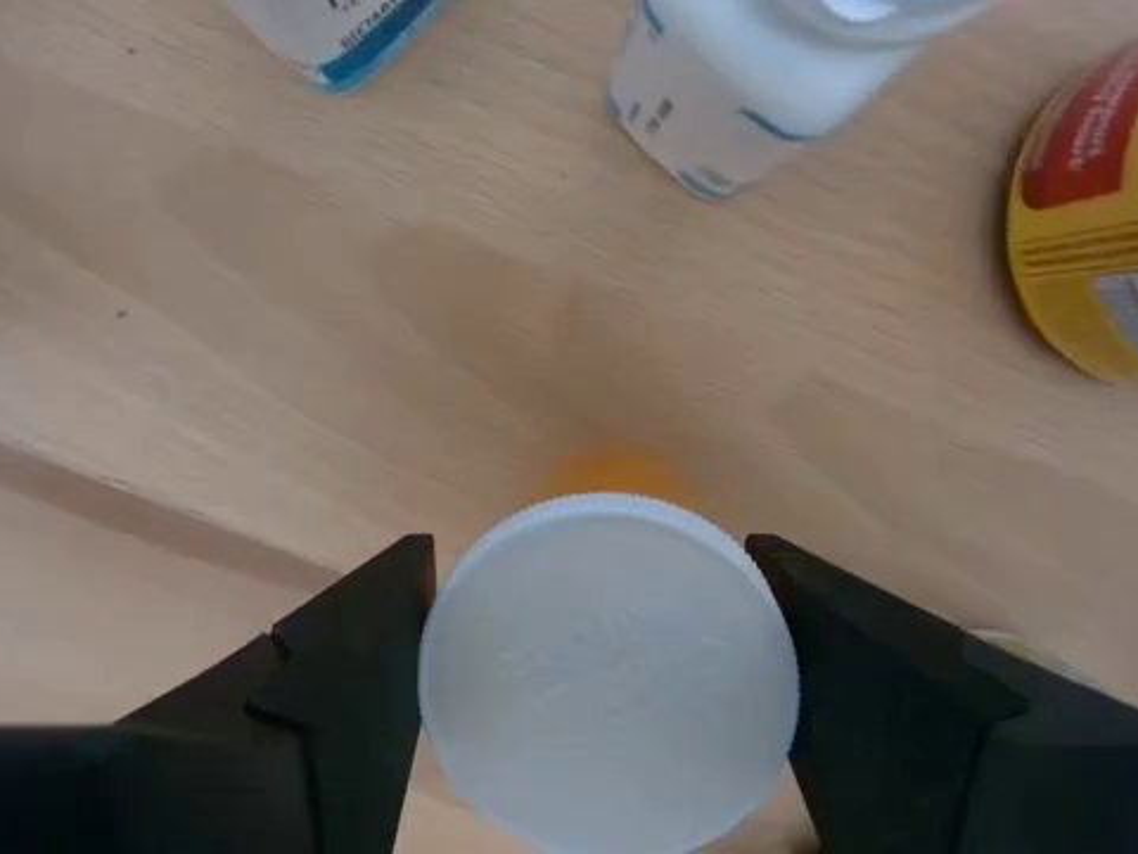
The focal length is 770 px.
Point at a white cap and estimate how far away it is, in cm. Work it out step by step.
Location: (612, 674)
Edges: (420, 673), (797, 673)
Span in the image = 797 - 420 = 377 px
Physical span ~ 4.3 cm
Depth = focal length * physical span / span in the image = 770 * 4.3 / 377 = 8.8 cm
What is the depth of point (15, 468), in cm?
32.5
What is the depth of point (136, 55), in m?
0.162
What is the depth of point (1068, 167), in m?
0.138
